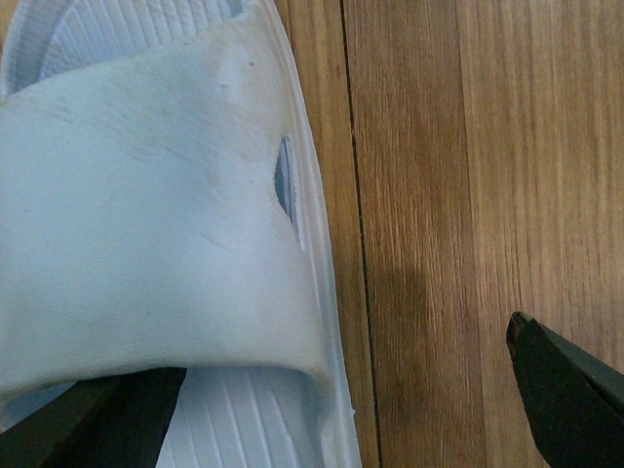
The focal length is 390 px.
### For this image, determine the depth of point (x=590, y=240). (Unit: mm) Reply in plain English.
The camera is 131 mm from point (x=590, y=240).

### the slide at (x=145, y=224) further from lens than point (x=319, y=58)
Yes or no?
no

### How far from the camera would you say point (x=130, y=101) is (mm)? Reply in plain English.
Approximately 81 mm.

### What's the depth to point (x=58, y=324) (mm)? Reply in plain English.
Depth: 70 mm.

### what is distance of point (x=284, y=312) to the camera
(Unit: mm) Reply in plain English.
Point (x=284, y=312) sits about 78 mm away.

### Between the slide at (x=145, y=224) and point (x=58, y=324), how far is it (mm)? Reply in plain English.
About 24 mm.

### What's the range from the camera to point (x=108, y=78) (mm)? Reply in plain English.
It's about 84 mm away.

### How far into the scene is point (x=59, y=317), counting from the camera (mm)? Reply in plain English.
70 mm.

